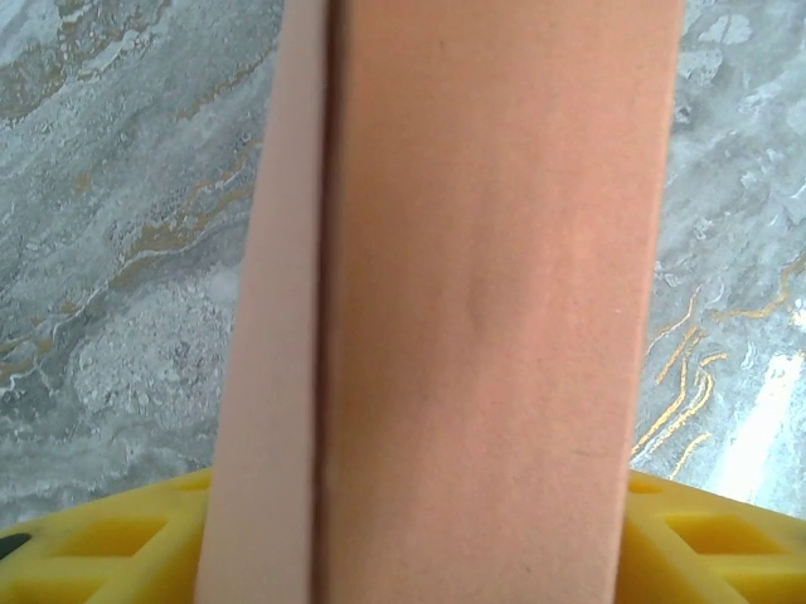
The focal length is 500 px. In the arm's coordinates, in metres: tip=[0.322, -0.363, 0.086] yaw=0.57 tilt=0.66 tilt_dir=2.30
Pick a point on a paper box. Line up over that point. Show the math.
Paper box: pixel (479, 315)
Spot straight below the gripper: (416, 488)
Offset right in the image ≈ 0.013 m
Offset up in the image ≈ 0.025 m
Image right, in the arm's axes = (cos(yaw), sin(yaw)) = (cos(0.57), sin(0.57)) = (0.842, 0.540)
Image up, in the arm's axes = (-sin(yaw), cos(yaw)) = (-0.540, 0.842)
Move = offset right × image right + offset up × image up = 0.013 × (0.842, 0.540) + 0.025 × (-0.540, 0.842) = (-0.003, 0.028) m
Goal = tip + move = (0.322, -0.363) + (-0.003, 0.028) = (0.319, -0.335) m
Distance to move = √((-0.003)² + 0.028²) = 0.028 m
Lined up to begin with (within 0.02 m)? 0.028 ≥ 0.02, so no
